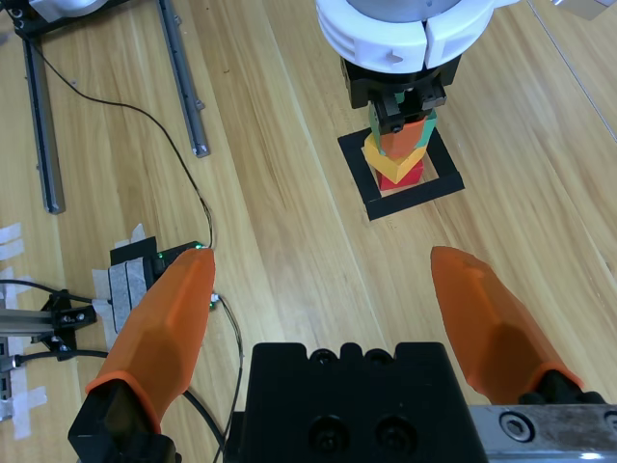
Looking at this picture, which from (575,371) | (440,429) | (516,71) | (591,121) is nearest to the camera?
(440,429)

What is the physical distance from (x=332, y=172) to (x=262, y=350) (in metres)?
0.343

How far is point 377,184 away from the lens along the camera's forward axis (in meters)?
0.398

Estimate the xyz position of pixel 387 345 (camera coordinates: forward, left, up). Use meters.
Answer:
(0.358, -0.075, -0.101)

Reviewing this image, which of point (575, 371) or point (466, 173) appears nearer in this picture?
point (575, 371)

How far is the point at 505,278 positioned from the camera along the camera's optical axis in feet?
1.171

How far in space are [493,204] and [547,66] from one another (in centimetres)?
17.0

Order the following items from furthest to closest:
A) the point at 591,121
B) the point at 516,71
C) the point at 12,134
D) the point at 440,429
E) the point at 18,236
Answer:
1. the point at 12,134
2. the point at 18,236
3. the point at 516,71
4. the point at 591,121
5. the point at 440,429

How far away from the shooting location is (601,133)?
14.80 inches

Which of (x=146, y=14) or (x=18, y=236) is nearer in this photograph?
(x=18, y=236)

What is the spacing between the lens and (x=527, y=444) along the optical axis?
6.9 centimetres

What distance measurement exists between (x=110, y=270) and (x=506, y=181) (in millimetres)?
420

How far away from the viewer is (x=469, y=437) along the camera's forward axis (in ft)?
0.209

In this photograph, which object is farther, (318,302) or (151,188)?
(151,188)

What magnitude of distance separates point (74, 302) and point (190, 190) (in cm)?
17.7

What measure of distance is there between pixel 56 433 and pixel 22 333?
0.375 ft

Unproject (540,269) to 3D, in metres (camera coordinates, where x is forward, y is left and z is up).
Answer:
(0.354, -0.219, -0.028)

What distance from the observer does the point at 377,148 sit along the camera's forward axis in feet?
0.966

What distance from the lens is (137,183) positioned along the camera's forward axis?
17.35 inches

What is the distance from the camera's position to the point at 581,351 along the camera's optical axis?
333mm

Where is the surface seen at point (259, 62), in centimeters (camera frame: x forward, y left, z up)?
(45.6, 5.9, 21.5)

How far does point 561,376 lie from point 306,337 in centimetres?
29.8

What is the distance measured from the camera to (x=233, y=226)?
1.345 ft
